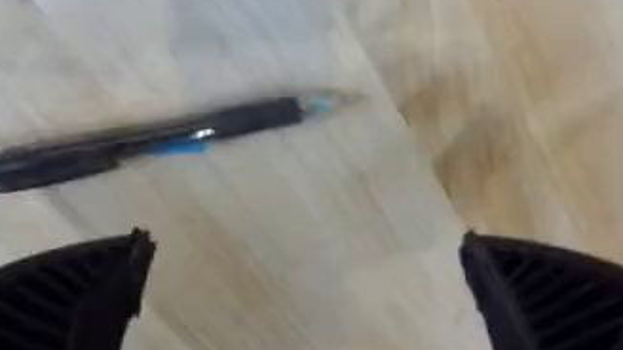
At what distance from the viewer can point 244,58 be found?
0.884ft

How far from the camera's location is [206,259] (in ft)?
0.990

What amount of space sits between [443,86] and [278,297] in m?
0.120

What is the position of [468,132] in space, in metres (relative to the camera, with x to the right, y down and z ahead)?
(0.069, -0.019, 0.307)

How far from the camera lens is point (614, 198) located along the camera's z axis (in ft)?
1.123

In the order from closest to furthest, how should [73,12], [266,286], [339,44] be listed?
[73,12], [339,44], [266,286]

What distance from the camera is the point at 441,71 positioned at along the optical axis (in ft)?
0.957

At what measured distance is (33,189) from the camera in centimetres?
27.1

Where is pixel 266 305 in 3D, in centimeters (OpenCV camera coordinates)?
(-2.1, 6.0, 31.9)

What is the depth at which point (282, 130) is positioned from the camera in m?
0.285

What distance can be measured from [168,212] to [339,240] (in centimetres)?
7.8

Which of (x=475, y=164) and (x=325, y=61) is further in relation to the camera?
(x=475, y=164)

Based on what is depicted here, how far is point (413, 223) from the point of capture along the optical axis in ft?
1.048

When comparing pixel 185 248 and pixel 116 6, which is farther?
pixel 185 248

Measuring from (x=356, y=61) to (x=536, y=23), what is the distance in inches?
3.10

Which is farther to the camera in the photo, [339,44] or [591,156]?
[591,156]

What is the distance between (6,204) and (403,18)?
0.567 ft

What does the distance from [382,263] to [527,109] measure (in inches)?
3.73

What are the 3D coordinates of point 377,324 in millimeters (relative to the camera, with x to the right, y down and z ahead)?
(32, 73, 339)

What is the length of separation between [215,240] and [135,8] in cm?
10.2

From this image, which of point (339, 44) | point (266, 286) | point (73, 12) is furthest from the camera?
point (266, 286)

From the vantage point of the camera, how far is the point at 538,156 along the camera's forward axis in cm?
32.1

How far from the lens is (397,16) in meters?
0.277
